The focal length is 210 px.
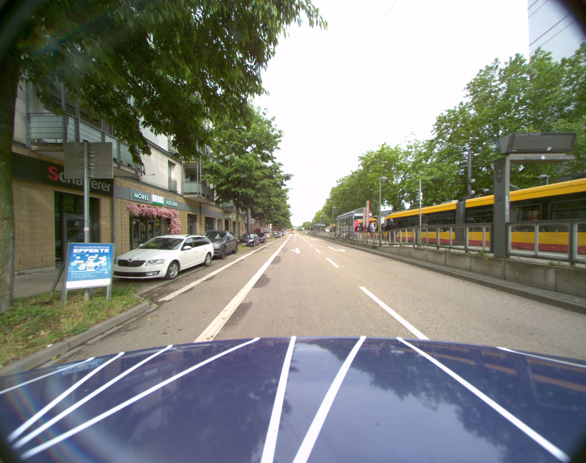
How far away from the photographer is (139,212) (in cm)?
1186

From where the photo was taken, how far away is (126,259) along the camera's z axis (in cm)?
646

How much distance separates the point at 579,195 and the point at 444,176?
65.8 feet

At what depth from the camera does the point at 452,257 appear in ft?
22.6

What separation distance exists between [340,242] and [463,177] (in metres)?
21.2

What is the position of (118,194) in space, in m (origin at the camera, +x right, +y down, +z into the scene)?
(-8.92, -2.00, 10.46)

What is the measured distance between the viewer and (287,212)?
149ft

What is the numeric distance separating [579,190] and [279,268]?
12.4 meters

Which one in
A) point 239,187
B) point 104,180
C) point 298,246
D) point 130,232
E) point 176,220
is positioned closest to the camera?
point 104,180

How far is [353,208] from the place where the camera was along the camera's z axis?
210 feet

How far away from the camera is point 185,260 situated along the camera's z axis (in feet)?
25.2

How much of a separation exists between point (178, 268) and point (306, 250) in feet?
37.3

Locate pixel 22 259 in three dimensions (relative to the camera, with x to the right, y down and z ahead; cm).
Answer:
(-895, 84, 678)

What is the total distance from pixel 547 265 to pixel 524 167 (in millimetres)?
2652

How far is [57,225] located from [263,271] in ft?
27.3

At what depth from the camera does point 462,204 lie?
13830 mm

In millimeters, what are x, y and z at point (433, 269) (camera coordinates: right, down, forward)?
(5029, 1285, 7424)

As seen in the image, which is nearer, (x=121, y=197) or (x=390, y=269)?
(x=390, y=269)

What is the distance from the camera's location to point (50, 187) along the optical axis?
7.51m

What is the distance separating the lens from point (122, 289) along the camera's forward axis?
5.97 m

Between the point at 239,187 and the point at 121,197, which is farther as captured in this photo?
the point at 239,187

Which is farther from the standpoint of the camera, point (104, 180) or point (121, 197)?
point (121, 197)

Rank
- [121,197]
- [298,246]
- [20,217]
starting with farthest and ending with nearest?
[298,246] > [121,197] > [20,217]
